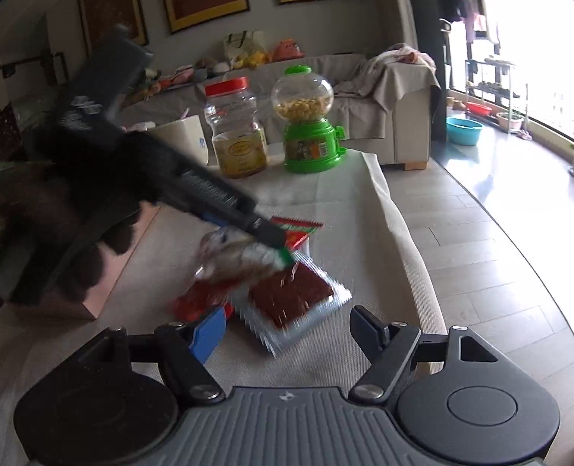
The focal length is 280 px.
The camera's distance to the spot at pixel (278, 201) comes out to 12.7 inches.
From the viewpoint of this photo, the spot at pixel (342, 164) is 15.0 inches away.
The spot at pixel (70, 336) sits 7.6 inches from the camera.
